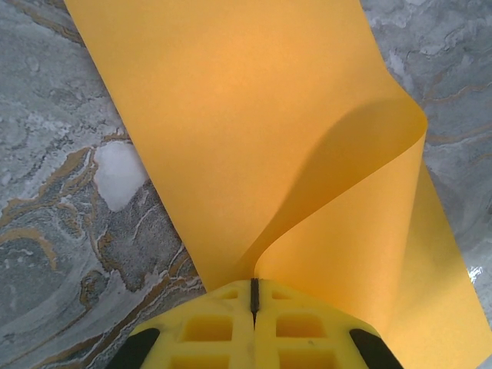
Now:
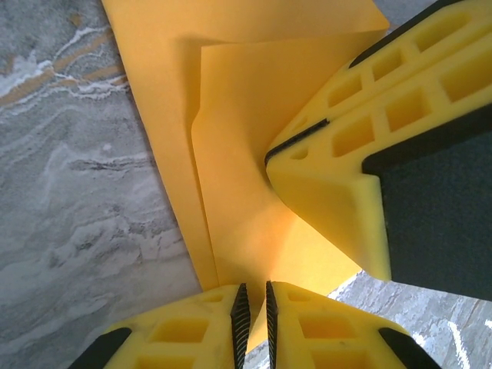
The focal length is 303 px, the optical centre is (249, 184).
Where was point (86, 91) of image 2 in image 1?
[191, 284]
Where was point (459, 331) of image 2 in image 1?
out of view
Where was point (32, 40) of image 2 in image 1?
[155, 259]
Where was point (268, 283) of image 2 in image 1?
on the gripper
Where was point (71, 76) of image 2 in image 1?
[180, 276]
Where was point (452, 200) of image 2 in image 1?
out of view
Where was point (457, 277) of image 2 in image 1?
out of view
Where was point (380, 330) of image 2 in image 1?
on the gripper
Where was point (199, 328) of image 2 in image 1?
on the gripper
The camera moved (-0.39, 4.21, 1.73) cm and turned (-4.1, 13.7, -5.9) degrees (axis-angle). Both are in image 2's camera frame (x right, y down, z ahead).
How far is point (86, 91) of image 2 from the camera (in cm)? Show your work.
Match in image 1: (191, 284)
Lens distortion: small
Without the rotation = (191, 284) rotated by (4.1, -13.7, 5.9) degrees = (103, 257)
Disparity in y = 257 - 91 = 166 px
Pixels from centre = 257 - 184 = 73 px
Depth = (focal length * move down - pixels from centre * move ahead) / disparity = (303 * 4.21 - 73 * 1.73) / 166 = (1275.63 - 126.29) / 166 = 1149.34 / 166 = 6.9 cm
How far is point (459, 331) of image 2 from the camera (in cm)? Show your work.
Match in image 1: out of view, so can't triangulate
Depth by eye ~ 16.7 cm
